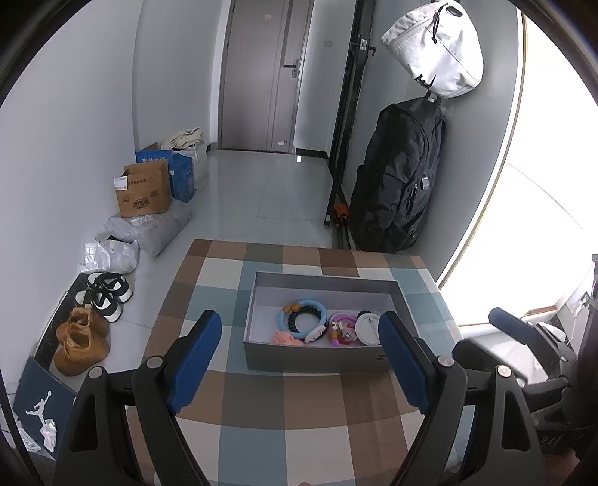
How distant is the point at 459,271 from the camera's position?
0.477 meters

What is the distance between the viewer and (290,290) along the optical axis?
0.930ft

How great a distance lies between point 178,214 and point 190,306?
93.6 cm

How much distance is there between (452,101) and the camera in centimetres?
38.6

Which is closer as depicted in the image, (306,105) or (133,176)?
(133,176)

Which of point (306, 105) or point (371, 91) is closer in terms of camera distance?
point (371, 91)

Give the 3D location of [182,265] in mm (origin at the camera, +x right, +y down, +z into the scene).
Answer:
(-184, 16, 335)

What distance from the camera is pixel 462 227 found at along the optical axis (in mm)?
413

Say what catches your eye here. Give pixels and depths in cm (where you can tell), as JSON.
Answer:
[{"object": "checkered table", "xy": [262, 441], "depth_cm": 16.5}, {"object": "black beaded bracelet", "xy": [299, 324]}, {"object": "light blue ring", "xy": [303, 303]}, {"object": "black backpack", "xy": [400, 180], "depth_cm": 48.7}, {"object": "white bag", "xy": [437, 49]}, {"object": "white round disc", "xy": [368, 325], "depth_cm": 26.3}]

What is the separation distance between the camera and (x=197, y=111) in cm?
168.6

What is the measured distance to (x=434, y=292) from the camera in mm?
356

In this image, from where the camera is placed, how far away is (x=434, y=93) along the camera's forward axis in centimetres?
38.3

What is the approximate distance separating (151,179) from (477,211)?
118.3cm

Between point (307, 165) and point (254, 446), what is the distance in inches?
88.79

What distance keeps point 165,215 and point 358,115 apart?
1.197 m

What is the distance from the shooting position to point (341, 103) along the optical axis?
1.778 metres

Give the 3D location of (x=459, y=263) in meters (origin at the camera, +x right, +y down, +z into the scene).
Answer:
(0.392, 0.019, 0.460)

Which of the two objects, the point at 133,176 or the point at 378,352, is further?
the point at 133,176
